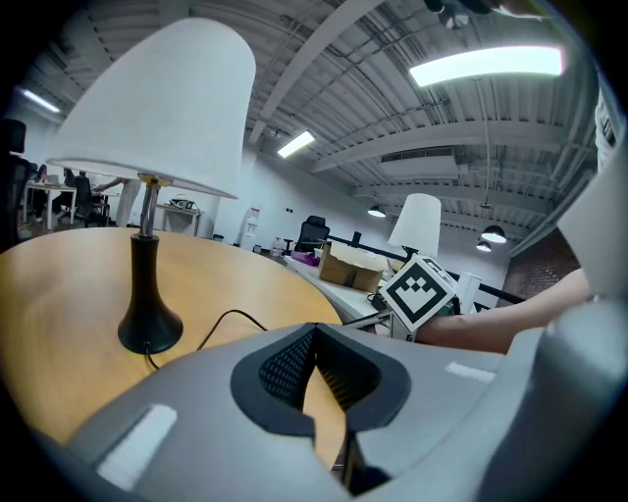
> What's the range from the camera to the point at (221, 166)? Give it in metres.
0.104 metres.
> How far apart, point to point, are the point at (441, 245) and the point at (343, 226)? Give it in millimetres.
3382 millimetres.
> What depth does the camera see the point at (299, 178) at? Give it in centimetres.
406.6 centimetres.
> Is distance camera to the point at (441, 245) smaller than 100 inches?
Nope.
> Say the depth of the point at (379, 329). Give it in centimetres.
17.9 centimetres.
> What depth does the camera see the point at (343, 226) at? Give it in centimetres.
521.6 centimetres.
